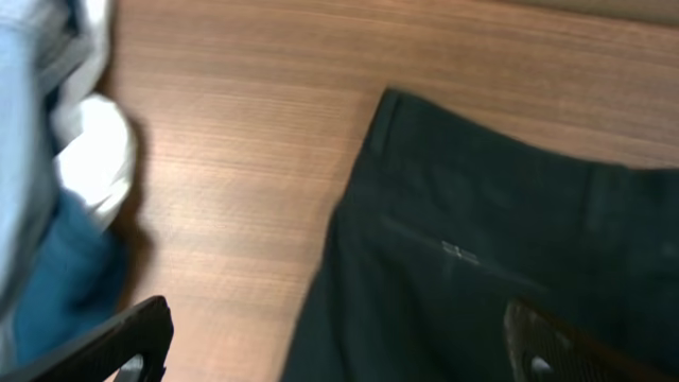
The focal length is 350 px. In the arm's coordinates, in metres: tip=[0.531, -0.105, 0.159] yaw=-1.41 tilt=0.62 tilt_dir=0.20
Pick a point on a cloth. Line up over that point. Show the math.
Cloth: pixel (482, 221)
Going straight down, the gripper lands at: (342, 272)
Offset right in the image ≈ 0.105 m
Offset up in the image ≈ 0.040 m
Image right, in the arm's axes = (cos(yaw), sin(yaw)) = (cos(-1.41), sin(-1.41)) = (0.160, -0.987)
Image up, in the arm's axes = (-sin(yaw), cos(yaw)) = (0.987, 0.160)
Move = offset right × image right + offset up × image up = 0.105 × (0.160, -0.987) + 0.040 × (0.987, 0.160) = (0.056, -0.097) m
Goal = tip + move = (0.531, -0.105) + (0.056, -0.097) = (0.587, -0.202) m
Distance to move = √(0.056² + (-0.097)²) = 0.112 m
Lined up to begin with (within 0.02 m)? 0.112 ≥ 0.02, so no
